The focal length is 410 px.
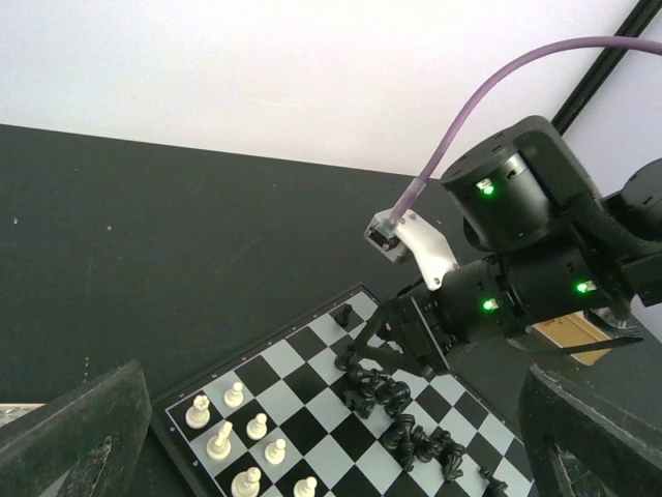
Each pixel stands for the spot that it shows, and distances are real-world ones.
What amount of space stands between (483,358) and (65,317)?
45.6 cm

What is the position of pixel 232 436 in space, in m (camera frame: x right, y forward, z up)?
(-0.079, 0.316, -0.144)

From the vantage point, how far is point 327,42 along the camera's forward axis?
615 millimetres

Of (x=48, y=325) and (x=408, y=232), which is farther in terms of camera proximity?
(x=48, y=325)

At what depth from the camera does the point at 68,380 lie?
12.58 inches

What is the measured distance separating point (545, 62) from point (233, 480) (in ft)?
2.849

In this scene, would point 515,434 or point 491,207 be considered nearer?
point 491,207

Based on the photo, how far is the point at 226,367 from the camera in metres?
0.359

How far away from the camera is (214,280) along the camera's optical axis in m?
0.447

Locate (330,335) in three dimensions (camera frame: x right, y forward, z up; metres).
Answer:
(-0.003, 0.425, -0.088)

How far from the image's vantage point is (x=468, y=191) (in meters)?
0.241

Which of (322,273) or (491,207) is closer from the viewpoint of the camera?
(491,207)

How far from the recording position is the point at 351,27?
0.610 metres

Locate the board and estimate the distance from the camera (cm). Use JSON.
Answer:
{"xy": [310, 399], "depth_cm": 36.3}

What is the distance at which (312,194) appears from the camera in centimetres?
64.4

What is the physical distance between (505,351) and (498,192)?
36.2 centimetres

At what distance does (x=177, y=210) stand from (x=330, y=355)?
0.268 m

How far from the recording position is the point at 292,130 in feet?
2.318
